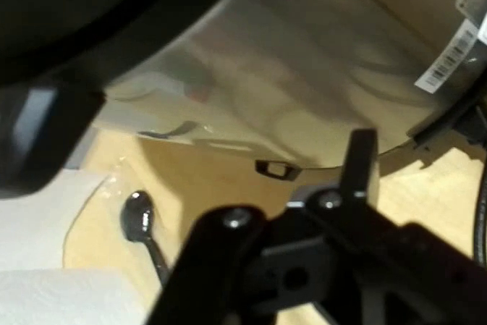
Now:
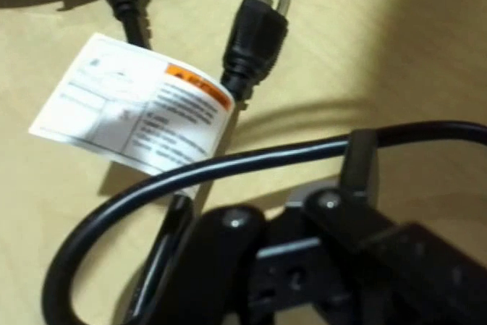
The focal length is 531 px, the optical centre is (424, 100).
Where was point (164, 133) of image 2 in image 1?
out of view
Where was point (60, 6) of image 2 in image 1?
[420, 164]
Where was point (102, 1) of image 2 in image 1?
[454, 152]
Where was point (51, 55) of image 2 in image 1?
[437, 208]
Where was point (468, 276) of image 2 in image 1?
on the gripper
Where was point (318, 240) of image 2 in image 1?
on the gripper
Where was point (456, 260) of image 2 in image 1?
on the gripper
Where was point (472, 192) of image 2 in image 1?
out of view
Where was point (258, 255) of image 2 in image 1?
on the gripper
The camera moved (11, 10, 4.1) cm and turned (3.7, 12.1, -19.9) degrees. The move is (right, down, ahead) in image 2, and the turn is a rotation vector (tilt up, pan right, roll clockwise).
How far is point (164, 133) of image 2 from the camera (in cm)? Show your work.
In image 1: out of view, so can't triangulate
Estimated depth ≈ 20.6 cm
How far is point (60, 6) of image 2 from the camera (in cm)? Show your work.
In image 1: (420, 164)
Lens distortion: small
With the camera's turn undone = (420, 164) rotated by (-3.7, -12.1, 19.9) degrees = (279, 176)
Parallax in x = 279 - 60 = 219 px
Pixels from centre = 279 - 424 = -145 px
Depth = (focal length * move right - pixels from centre * move ahead) / parallax = (531 * 11 - (-145) * 4.1) / 219 = (5841 - (-594.5)) / 219 = 6435.5 / 219 = 29.4 cm
